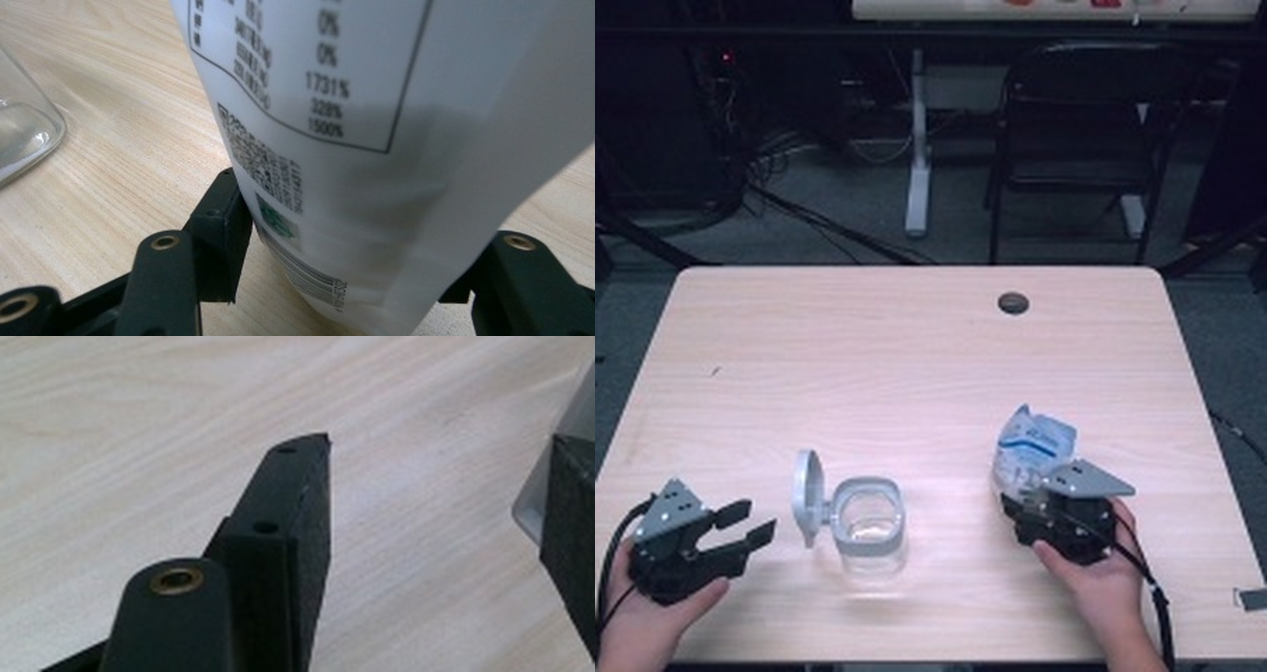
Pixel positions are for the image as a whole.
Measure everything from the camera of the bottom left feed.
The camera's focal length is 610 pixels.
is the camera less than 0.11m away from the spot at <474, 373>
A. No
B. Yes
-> A
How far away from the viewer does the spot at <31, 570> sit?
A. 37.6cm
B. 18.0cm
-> B
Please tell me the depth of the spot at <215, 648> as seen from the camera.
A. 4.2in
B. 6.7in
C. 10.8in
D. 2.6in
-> D
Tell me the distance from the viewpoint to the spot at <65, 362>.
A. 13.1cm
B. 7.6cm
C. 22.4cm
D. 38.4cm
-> C
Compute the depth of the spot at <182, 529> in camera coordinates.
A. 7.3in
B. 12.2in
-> A
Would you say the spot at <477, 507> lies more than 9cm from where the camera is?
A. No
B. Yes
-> B
